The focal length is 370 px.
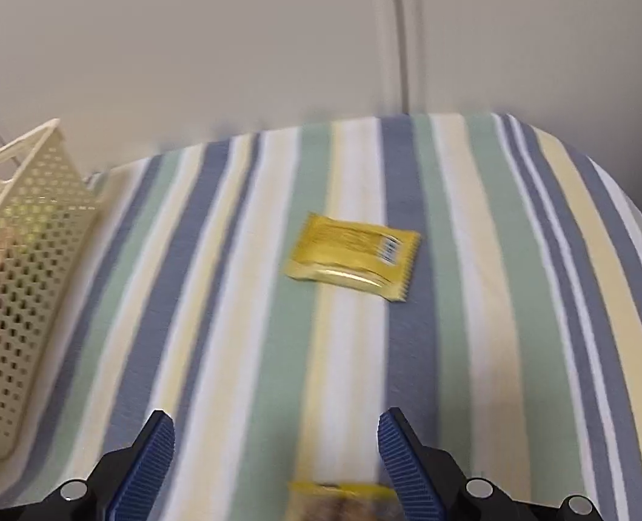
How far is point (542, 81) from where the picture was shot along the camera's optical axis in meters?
0.276

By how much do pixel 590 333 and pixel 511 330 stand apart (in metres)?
0.058

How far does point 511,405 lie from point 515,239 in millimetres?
115

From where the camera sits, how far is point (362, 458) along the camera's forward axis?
0.164 metres

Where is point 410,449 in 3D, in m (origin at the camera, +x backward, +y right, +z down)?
(-0.087, 0.025, 0.048)

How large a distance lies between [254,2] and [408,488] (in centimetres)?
31.6

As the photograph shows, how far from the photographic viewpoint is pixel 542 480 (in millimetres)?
141

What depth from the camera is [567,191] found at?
259 millimetres

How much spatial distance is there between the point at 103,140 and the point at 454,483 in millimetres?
408

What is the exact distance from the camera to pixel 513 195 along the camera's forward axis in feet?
0.847

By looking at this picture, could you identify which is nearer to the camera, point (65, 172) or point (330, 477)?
point (330, 477)

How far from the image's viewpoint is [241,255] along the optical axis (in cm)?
25.5

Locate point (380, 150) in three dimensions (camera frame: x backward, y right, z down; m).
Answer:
(-0.302, 0.050, -0.092)

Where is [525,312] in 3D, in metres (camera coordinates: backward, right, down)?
(-0.201, 0.124, 0.027)

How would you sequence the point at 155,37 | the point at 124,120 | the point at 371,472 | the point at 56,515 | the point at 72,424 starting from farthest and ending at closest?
the point at 124,120 → the point at 155,37 → the point at 72,424 → the point at 371,472 → the point at 56,515

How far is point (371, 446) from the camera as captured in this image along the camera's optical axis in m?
0.167

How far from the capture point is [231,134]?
1.121 ft

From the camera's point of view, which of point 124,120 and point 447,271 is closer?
point 447,271

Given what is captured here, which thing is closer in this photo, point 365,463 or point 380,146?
point 365,463

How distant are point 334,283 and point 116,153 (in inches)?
11.26

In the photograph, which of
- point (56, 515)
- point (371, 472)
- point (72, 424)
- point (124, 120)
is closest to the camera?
point (56, 515)

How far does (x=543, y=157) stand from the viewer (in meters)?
0.283

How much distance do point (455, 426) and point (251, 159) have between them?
26.5cm
